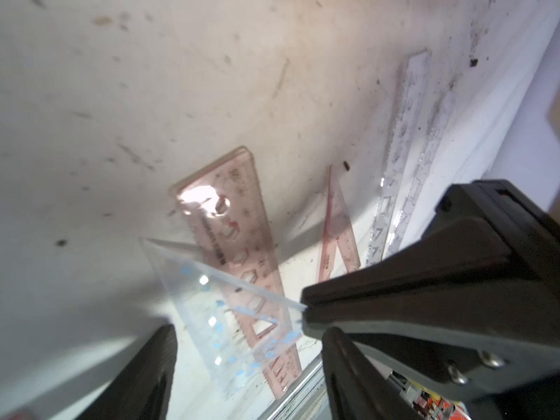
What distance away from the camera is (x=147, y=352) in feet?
0.239

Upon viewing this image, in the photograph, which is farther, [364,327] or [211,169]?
[364,327]

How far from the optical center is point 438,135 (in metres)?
0.226

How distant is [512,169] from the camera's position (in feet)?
1.845

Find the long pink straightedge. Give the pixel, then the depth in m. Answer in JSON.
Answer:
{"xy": [231, 218], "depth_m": 0.093}

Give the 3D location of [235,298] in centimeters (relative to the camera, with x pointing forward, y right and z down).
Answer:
(11.4, -2.2, 4.1)

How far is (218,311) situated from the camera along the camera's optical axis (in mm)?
109

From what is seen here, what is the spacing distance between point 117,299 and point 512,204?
0.163 metres

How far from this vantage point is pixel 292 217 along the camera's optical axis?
12.2 cm

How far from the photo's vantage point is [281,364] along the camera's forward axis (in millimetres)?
182

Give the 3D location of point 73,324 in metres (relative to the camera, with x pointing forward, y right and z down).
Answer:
(0.064, -0.062, 0.032)

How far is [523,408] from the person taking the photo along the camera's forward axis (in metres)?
0.104

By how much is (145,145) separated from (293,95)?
0.187 feet

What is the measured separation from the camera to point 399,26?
0.124 m

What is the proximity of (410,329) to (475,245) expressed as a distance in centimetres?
4.0

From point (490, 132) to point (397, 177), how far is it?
31.4 centimetres

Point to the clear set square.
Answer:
(223, 312)

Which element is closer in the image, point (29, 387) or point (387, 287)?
point (29, 387)

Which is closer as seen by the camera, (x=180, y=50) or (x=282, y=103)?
(x=180, y=50)
